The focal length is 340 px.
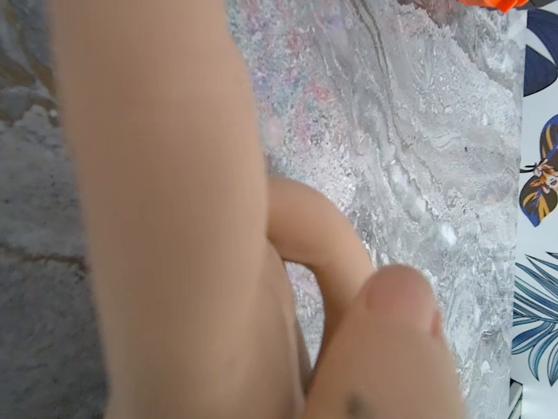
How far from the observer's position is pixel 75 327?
0.096 meters

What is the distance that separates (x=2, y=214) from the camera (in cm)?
8.2

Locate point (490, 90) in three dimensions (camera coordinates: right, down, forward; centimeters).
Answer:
(22.2, -11.8, 36.1)

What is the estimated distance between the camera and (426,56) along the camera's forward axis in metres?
0.246

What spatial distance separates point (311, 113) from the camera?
0.161 m

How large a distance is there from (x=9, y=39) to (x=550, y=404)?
24.87 inches

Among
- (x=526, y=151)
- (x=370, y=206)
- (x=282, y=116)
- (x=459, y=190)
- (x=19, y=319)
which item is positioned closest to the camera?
(x=19, y=319)

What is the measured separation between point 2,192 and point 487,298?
444 mm

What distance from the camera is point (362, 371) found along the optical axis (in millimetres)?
66

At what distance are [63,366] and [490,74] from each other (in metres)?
0.422

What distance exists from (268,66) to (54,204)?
0.092 meters

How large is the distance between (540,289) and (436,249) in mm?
278

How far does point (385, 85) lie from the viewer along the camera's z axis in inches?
8.19

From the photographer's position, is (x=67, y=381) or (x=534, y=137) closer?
(x=67, y=381)

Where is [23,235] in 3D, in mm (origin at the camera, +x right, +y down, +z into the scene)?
(-65, 6, 86)

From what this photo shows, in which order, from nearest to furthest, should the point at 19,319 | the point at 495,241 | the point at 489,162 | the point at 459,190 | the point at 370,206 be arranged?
the point at 19,319
the point at 370,206
the point at 459,190
the point at 489,162
the point at 495,241

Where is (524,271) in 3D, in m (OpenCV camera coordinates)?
(0.321, 0.074, 0.461)

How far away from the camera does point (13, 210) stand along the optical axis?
0.084 m

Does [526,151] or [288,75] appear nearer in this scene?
[288,75]

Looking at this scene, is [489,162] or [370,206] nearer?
[370,206]

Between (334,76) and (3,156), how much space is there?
0.141 metres

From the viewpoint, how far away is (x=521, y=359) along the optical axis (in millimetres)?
480

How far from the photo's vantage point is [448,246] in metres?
0.297
